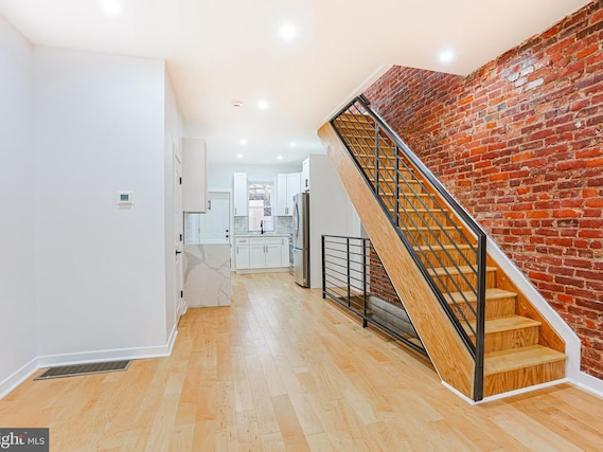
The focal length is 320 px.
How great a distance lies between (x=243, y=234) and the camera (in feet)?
25.9

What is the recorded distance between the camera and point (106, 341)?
2.74 meters

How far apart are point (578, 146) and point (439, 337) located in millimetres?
1631

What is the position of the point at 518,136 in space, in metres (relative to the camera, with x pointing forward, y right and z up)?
(2.52, 1.79, 0.74)

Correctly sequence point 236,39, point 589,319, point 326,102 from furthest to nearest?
point 326,102 → point 236,39 → point 589,319

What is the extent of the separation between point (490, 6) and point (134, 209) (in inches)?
122

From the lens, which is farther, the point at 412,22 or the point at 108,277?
the point at 108,277

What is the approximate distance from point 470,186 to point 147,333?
3255 millimetres

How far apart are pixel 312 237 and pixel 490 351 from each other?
11.7 feet

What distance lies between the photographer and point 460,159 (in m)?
3.12

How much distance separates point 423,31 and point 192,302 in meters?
4.12

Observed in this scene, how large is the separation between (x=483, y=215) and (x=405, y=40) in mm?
1664

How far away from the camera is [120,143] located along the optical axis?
108 inches

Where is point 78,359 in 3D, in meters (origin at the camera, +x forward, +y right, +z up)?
(2.69, -1.82, -1.10)

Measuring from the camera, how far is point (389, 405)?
1.96m

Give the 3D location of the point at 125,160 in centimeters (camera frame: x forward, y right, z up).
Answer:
(277, -149, 56)

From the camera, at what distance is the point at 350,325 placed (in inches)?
140

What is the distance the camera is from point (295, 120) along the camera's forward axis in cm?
459

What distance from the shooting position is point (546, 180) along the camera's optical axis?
7.57 feet

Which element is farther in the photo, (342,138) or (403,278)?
(342,138)

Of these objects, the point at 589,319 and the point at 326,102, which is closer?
the point at 589,319

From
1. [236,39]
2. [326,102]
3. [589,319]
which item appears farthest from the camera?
[326,102]

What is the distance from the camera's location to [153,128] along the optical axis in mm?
2815
